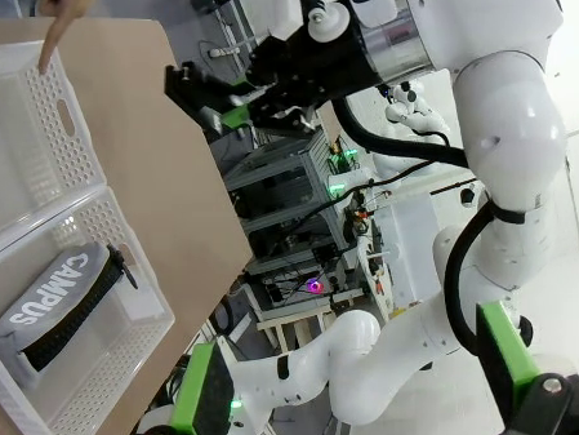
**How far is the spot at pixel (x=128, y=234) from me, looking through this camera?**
About 23.1 in

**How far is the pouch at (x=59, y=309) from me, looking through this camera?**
About 18.4 in

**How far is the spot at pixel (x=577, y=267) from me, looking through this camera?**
About 152.0 in

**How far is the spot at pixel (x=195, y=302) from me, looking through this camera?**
About 31.8 in

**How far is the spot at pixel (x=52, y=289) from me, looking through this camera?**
About 19.7 in

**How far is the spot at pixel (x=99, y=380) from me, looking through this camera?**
About 21.2 in

